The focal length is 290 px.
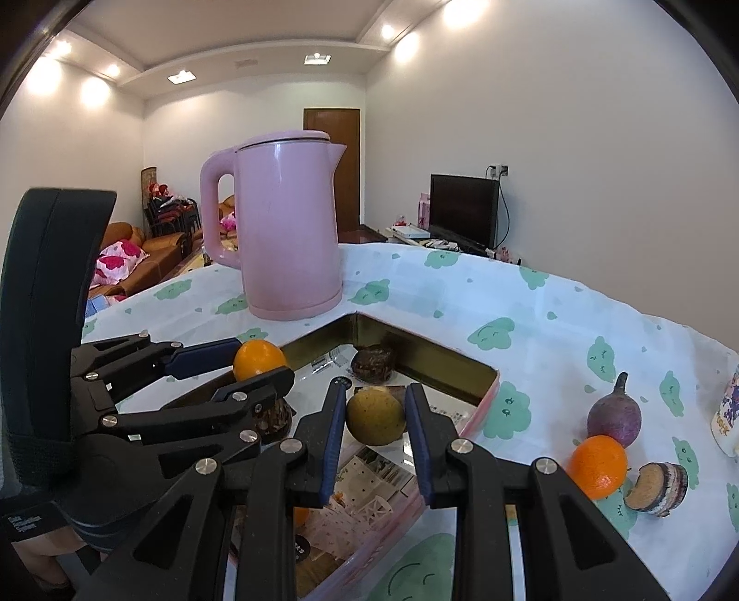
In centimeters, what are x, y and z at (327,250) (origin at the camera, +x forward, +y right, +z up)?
(34.4, -5.7, 8.5)

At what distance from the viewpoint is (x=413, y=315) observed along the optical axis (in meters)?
0.36

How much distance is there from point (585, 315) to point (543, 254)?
1307mm

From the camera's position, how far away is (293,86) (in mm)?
3044

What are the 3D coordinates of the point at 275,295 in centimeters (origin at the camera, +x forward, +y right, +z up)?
(33.0, -12.0, 2.9)

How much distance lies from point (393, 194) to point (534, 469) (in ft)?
11.01

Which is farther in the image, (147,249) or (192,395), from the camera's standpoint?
(147,249)

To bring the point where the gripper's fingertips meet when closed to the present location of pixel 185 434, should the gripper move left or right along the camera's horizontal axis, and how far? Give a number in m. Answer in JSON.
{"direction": "left", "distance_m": 0.073}

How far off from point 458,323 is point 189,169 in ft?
14.82

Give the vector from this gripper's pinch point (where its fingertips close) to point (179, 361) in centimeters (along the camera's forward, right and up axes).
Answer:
(0.3, -11.0, 1.3)

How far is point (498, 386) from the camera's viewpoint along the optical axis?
0.18 m

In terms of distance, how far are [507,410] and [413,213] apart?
2755mm

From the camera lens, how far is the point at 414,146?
7.995 ft

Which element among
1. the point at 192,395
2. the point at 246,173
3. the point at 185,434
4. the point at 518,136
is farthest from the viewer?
the point at 518,136

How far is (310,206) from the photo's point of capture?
0.994 ft

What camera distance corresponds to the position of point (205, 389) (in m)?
0.17

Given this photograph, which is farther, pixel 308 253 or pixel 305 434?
pixel 308 253

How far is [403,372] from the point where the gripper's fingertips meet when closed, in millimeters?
124

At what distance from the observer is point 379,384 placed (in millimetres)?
240

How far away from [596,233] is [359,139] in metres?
3.82

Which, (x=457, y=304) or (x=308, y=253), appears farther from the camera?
(x=457, y=304)

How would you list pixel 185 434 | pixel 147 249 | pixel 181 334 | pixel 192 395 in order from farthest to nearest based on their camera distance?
pixel 147 249, pixel 181 334, pixel 192 395, pixel 185 434

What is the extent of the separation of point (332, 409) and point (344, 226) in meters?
4.45

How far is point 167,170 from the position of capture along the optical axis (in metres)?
2.97

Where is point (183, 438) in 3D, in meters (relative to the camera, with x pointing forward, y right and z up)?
(0.084, -0.073, -0.046)

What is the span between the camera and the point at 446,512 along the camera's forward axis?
0.14m

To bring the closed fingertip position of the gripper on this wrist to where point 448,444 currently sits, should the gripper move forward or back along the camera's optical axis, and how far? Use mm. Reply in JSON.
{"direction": "back", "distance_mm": 51}
